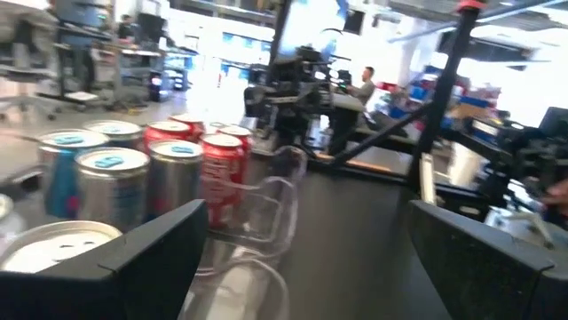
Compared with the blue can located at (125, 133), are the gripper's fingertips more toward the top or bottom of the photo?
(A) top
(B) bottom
(B) bottom
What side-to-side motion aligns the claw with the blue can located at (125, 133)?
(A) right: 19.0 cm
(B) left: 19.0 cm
(B) left: 19.0 cm
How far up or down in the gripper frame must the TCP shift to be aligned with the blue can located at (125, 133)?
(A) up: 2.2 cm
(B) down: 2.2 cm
(B) down: 2.2 cm
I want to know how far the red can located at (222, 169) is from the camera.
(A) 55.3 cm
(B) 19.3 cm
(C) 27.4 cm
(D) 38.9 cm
(D) 38.9 cm
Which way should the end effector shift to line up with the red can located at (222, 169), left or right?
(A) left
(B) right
(A) left
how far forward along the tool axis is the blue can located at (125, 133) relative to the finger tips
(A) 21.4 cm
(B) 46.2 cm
(A) 21.4 cm
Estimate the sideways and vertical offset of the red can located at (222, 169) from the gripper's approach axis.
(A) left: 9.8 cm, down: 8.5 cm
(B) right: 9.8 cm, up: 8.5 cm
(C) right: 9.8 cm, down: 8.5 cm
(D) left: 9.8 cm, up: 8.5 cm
(A) left: 9.8 cm, down: 8.5 cm
